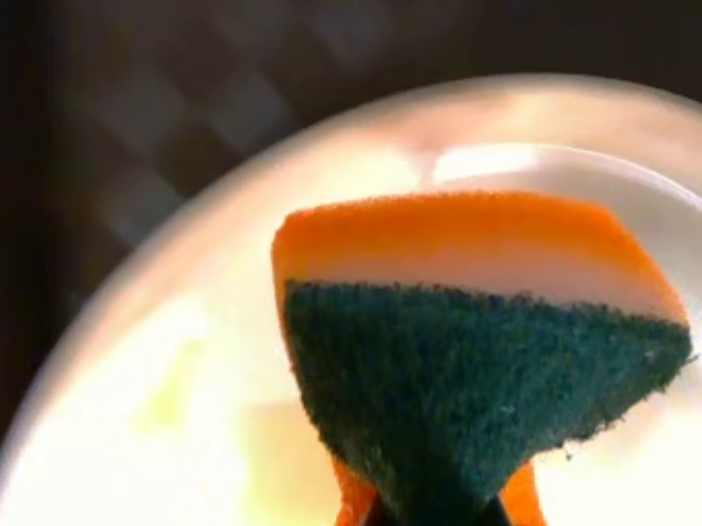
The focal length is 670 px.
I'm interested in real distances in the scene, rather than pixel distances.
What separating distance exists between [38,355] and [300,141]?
6.1 centimetres

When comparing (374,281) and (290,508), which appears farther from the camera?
(290,508)

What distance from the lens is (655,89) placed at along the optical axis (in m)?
0.133

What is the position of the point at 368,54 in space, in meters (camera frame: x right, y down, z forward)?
(0.004, -0.039, 0.126)

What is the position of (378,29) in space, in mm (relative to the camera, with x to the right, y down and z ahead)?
(5, -43, 125)

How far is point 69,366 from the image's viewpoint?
129 millimetres

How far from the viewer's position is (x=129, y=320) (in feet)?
0.421

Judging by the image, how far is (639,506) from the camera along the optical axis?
0.492 feet

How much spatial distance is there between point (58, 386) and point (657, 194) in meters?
0.125

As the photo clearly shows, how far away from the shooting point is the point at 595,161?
5.36 inches

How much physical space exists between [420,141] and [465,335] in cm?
6.7

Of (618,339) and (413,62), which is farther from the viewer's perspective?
(413,62)

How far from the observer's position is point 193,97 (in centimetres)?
12.4

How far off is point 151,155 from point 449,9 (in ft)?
0.200

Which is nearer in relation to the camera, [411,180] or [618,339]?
[618,339]

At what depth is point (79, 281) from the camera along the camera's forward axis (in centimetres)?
12.7

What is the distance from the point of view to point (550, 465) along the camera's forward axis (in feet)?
0.476

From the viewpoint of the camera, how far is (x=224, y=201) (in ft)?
0.415

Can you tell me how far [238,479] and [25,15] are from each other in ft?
0.300

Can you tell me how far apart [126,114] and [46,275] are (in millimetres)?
32

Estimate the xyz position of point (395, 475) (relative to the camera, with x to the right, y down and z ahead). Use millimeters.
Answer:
(5, 23, 73)
